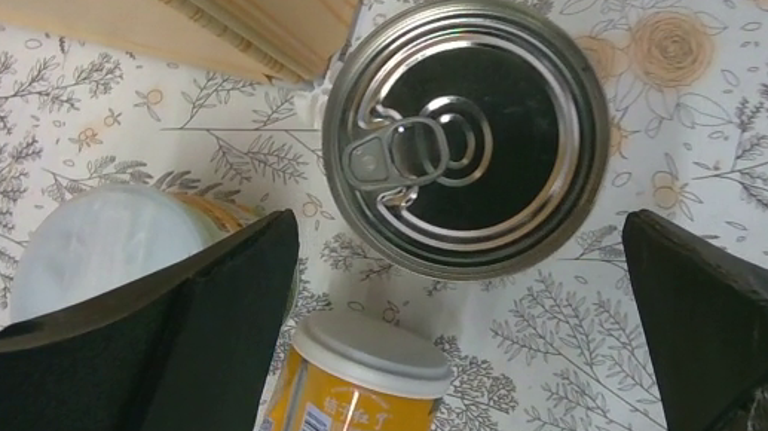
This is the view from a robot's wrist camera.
How far do the fingertips need to slide left or right to match up with the pull-tab @ (407, 152) in mm? No need to be exact.
Left: 16 mm.
gap between jaw tips and the can @ (467, 125) in mm? No need to be exact.
34 mm.
